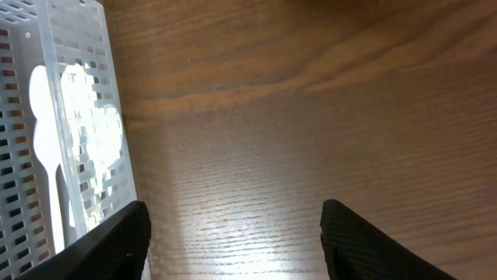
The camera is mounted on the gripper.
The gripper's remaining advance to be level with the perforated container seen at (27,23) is 9 in.
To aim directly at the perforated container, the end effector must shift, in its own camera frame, up.
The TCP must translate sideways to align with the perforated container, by 8 in left.
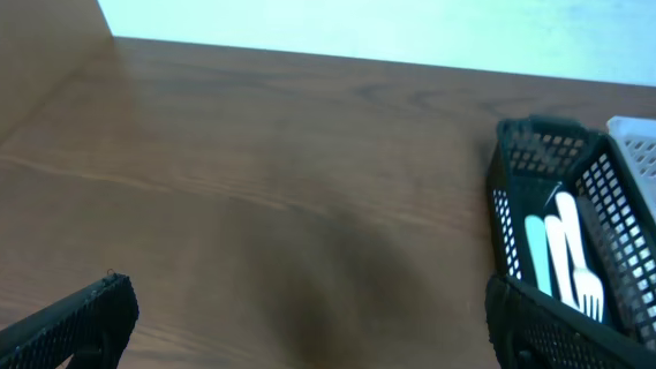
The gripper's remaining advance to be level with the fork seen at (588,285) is 8 in.
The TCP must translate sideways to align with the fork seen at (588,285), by 11 in right.
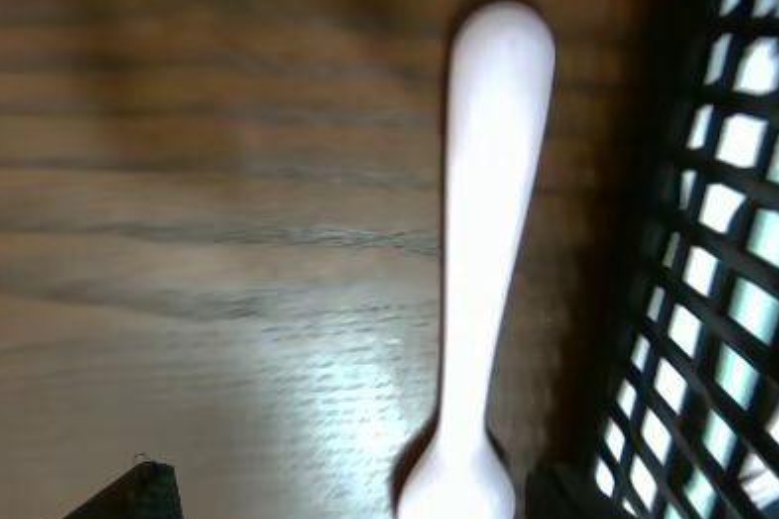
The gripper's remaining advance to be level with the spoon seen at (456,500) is 2 in.
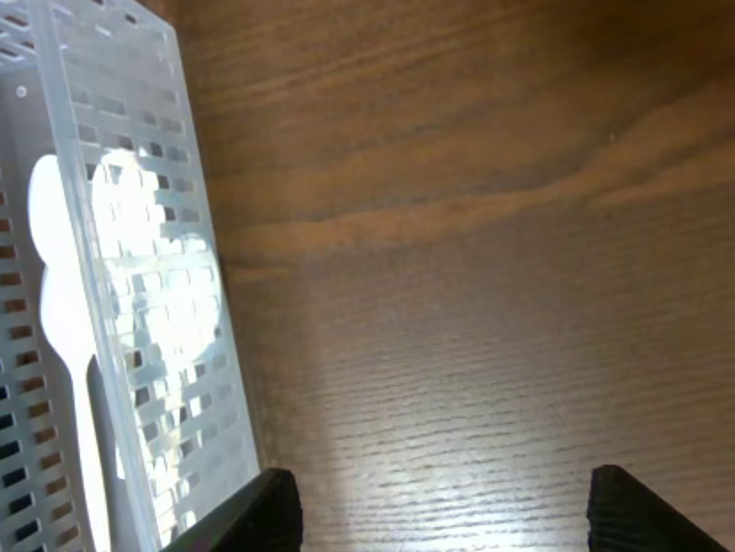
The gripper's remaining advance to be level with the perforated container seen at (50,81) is 5 in.
